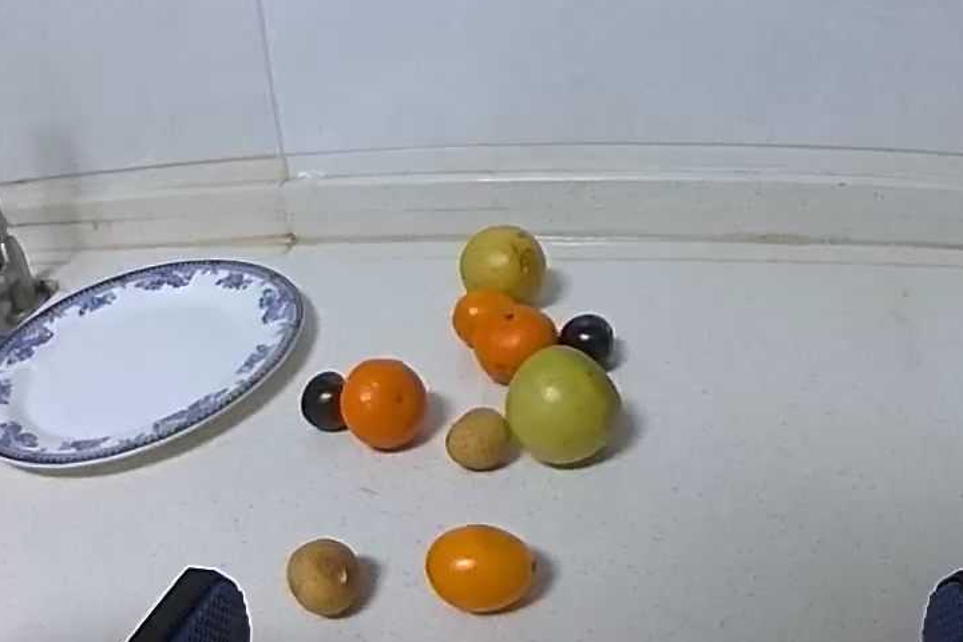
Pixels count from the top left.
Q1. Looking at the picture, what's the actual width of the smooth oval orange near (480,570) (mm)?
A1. roughly 38 millimeters

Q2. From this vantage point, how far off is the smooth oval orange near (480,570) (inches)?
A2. roughly 10.7 inches

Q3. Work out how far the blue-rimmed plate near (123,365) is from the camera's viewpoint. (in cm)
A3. roughly 43.0 centimeters

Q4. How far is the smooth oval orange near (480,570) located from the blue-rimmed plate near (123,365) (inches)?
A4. roughly 11.4 inches

